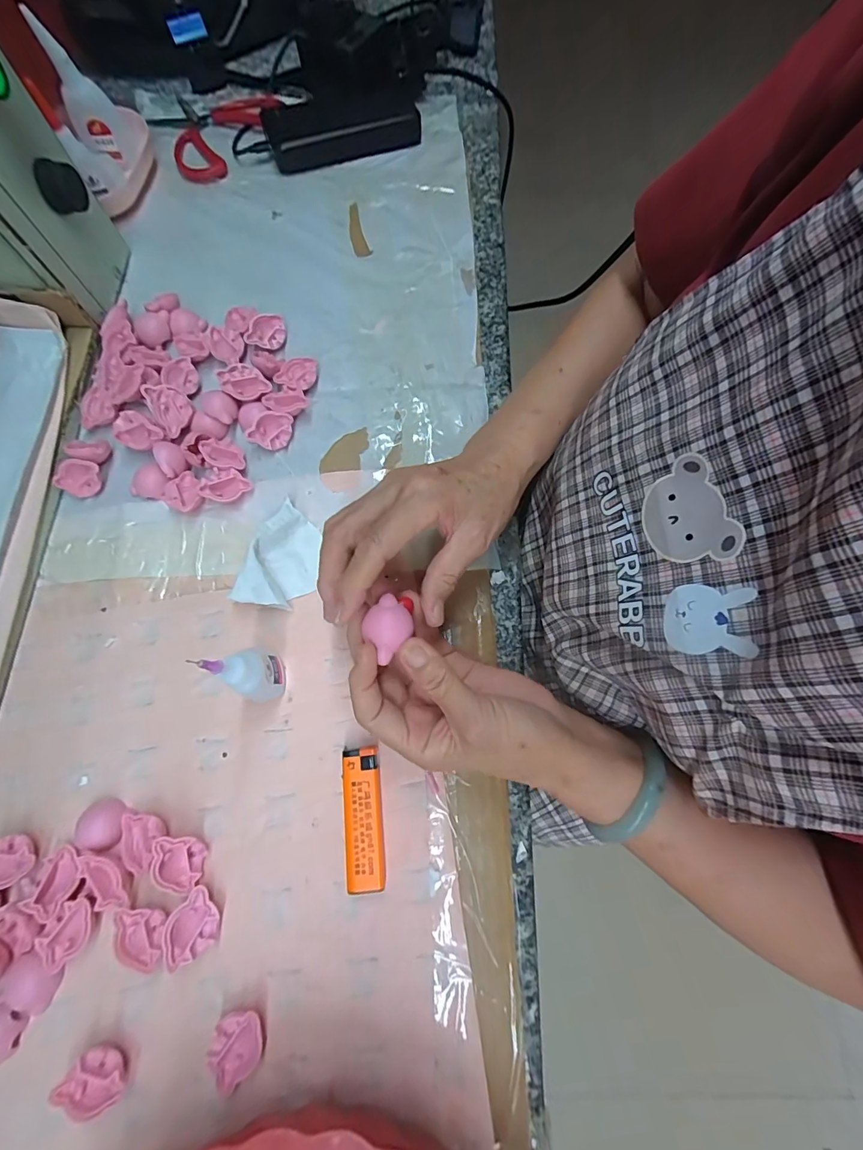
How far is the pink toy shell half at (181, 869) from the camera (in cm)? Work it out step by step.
Edges: (180, 836), (180, 895)
Actual size ≈ 3.6 cm
Size in the image = 895 - 836 = 59 px
Focal length ≈ 430 px
Distance from the camera = focal length · actual size / size in the image = 430 · 3.6 / 59 = 26.2 cm
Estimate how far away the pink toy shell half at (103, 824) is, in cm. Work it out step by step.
Edges: (102, 798), (102, 851)
Actual size ≈ 3.4 cm
Size in the image = 851 - 798 = 53 px
Distance from the camera = focal length · actual size / size in the image = 430 · 3.4 / 53 = 27.6 cm
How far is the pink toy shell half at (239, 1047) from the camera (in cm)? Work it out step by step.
Edges: (251, 1009), (223, 1095)
Actual size ≈ 5.1 cm
Size in the image = √((251 - 223)² + (1095 - 1009)²) = 90 px
Distance from the camera = focal length · actual size / size in the image = 430 · 5.1 / 90 = 24.4 cm
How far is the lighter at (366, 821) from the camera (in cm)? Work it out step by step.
Edges: (361, 747), (366, 894)
Actual size ≈ 9.3 cm
Size in the image = √((366 - 361)² + (894 - 747)²) = 147 px
Distance from the camera = focal length · actual size / size in the image = 430 · 9.3 / 147 = 27.2 cm
